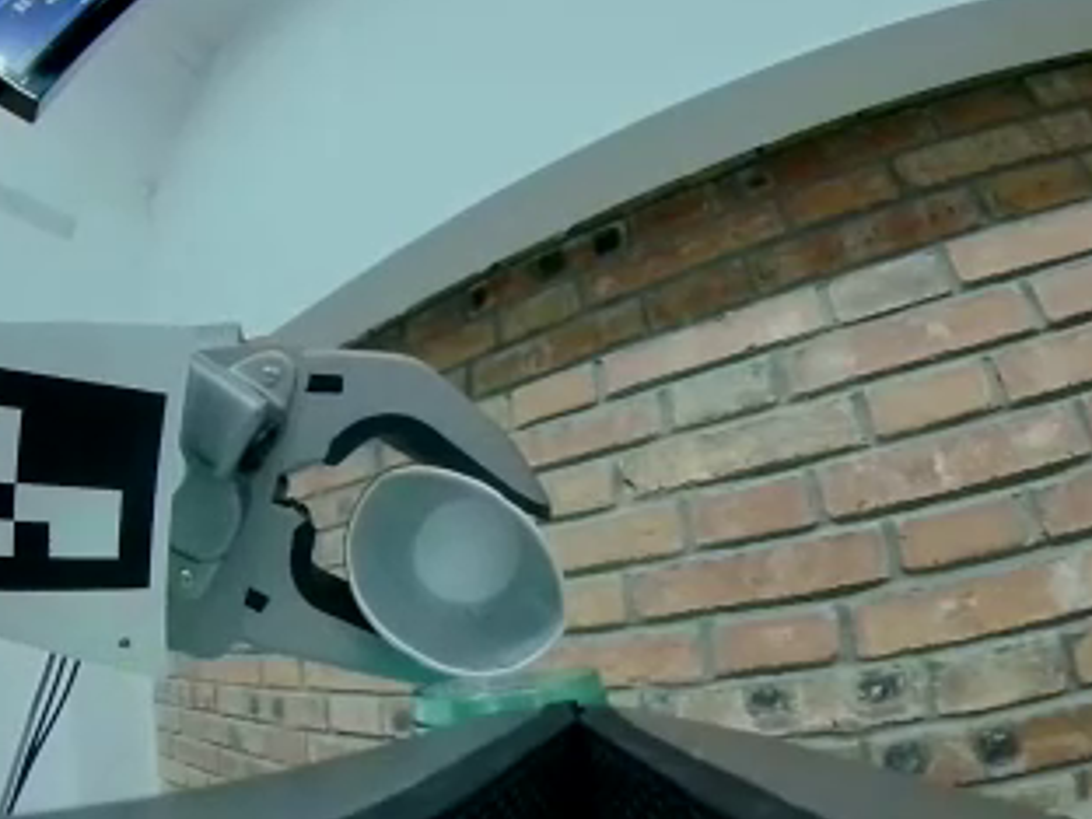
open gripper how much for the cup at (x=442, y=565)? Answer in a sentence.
In reality, the cup at (x=442, y=565) is 0.09 meters wide.
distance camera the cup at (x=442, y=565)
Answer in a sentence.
The distance from the camera to the cup at (x=442, y=565) is 0.19 meters.
